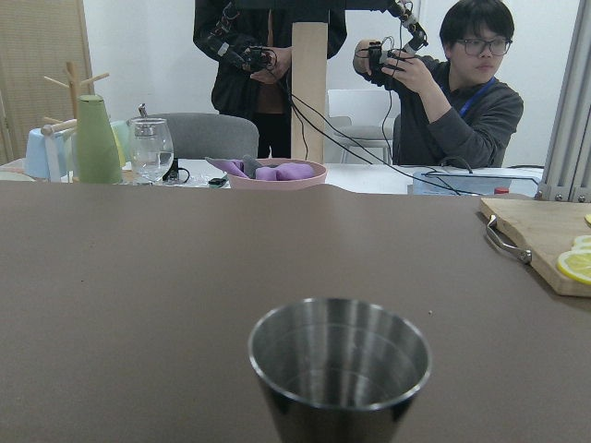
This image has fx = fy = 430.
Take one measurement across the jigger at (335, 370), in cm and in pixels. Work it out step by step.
Real size ~ 4.3 cm
Edge pixels: (254, 370), (429, 370)
Apparent size = 429 - 254 = 175 px
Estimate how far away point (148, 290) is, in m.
0.37
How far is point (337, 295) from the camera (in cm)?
36.9
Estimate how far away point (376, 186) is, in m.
1.09
